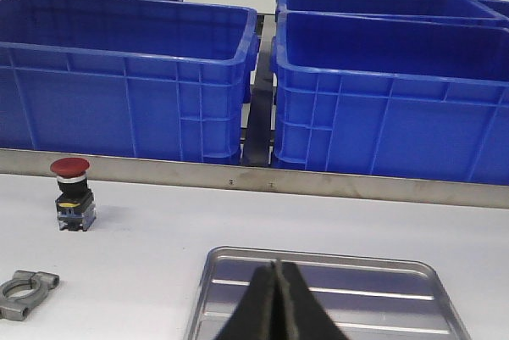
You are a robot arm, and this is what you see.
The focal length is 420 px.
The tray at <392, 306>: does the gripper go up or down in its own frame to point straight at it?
down
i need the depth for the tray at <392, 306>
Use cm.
39.2
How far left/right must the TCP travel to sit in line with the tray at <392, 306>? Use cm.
11.1 right
